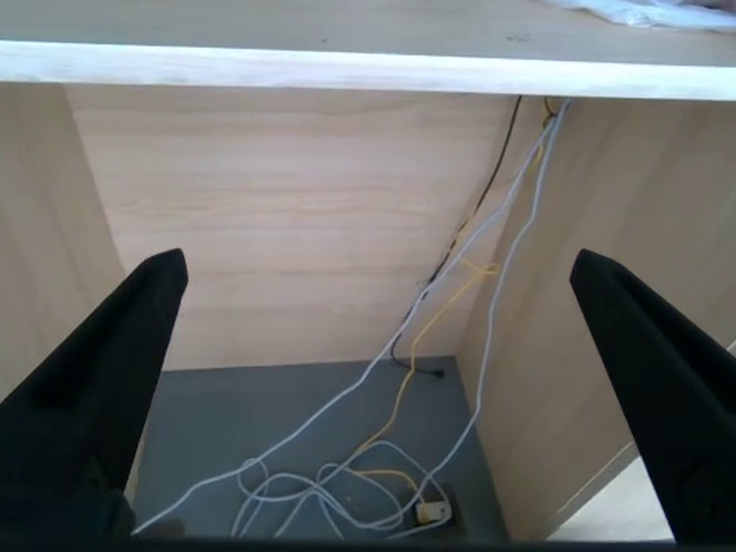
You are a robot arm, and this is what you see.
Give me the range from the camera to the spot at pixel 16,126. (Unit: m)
0.517 meters.
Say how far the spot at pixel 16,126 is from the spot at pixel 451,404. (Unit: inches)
36.4 inches.
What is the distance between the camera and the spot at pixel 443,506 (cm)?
98.5 centimeters.
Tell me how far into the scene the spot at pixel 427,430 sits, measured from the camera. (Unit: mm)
1074 millimeters.
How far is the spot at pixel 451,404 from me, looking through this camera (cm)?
111.4 centimeters.
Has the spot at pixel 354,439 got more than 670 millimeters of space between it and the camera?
Yep.
